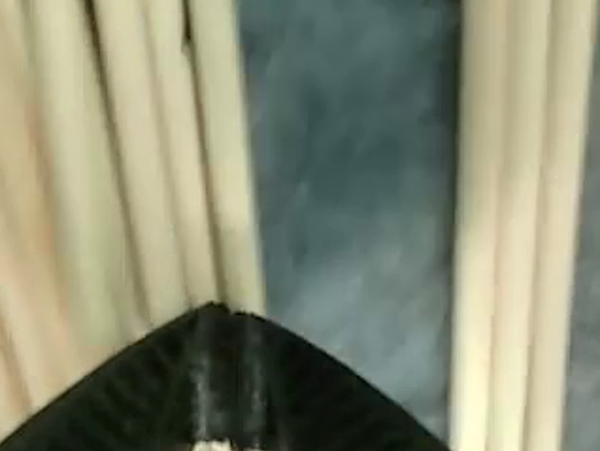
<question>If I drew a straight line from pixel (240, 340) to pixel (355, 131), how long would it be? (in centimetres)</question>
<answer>3.3 centimetres</answer>
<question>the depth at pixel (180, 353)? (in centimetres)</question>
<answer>11.2 centimetres</answer>
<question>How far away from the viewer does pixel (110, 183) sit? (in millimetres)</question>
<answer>116 millimetres</answer>
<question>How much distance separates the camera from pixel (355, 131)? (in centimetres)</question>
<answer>11.6 centimetres</answer>
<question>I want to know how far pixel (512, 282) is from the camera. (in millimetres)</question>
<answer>123 millimetres</answer>
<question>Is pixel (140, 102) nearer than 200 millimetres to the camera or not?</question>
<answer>yes</answer>
